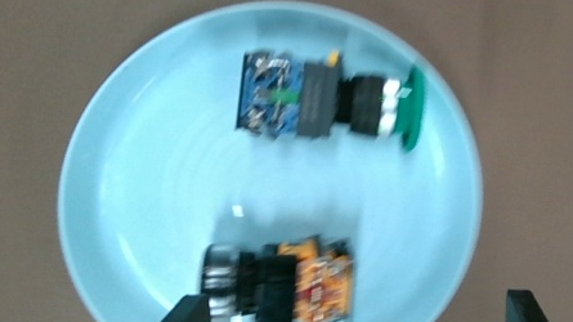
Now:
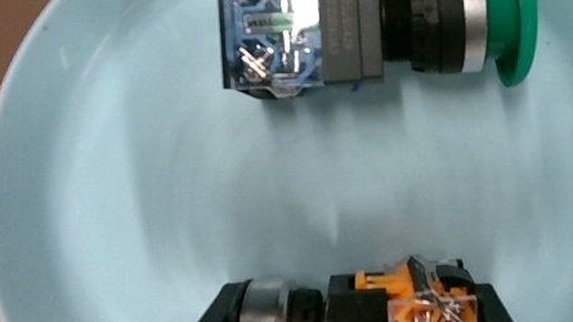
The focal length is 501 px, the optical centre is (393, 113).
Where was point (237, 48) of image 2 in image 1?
[247, 107]
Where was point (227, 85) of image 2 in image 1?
[237, 127]
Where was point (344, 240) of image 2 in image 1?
[285, 225]
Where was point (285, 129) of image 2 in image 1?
[260, 151]
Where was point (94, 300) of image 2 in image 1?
[113, 240]
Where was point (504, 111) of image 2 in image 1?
[399, 162]
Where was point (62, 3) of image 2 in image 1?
[138, 55]
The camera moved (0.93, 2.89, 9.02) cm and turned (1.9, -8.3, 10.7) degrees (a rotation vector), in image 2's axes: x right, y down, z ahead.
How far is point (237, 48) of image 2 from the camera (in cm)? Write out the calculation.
In image 1: (247, 107)
Lens distortion: small
Without the rotation = (247, 107) rotated by (-1.9, 8.3, -10.7) degrees = (325, 143)
Parallax in y = 143 − 48 = 95 px
Pixels from centre = 143 − 113 = 30 px
Depth = (focal length × move down − pixels from centre × move ahead) ÷ parallax = (501 × 2.89 − 30 × 9.02) ÷ 95 = (1447.89 − 270.6) ÷ 95 = 1177.29 ÷ 95 = 12.4 cm
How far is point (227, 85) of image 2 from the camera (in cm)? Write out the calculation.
In image 1: (237, 127)
Lens distortion: small
Without the rotation = (237, 127) rotated by (-1.9, 8.3, -10.7) degrees = (320, 164)
Parallax in x = 320 − 227 = 93 px
Pixels from centre = 320 − 393 = -73 px
Depth = (focal length × move right − pixels from centre × move ahead) ÷ parallax = (501 × 0.93 − (-73) × 9.02) ÷ 93 = (465.93 − (-658.46)) ÷ 93 = 1124.39 ÷ 93 = 12.1 cm
